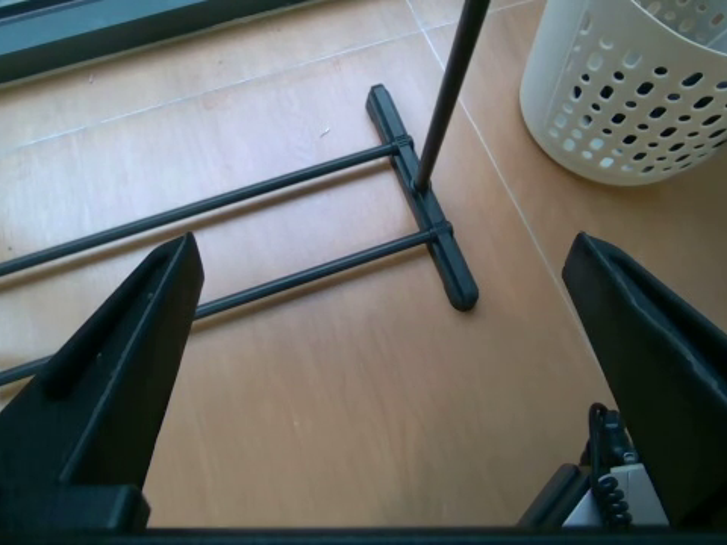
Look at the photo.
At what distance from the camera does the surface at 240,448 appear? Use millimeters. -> about 656 millimeters
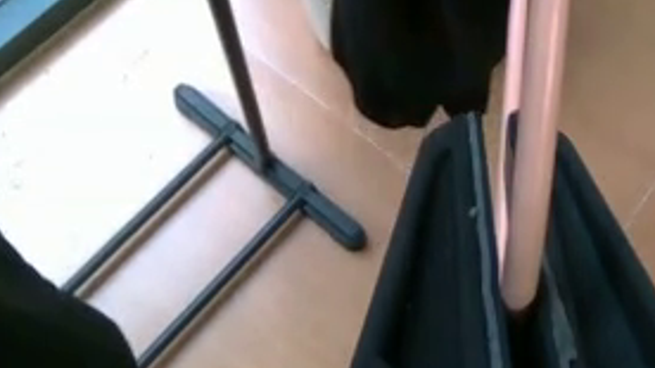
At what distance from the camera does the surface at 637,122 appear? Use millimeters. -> about 1191 millimeters
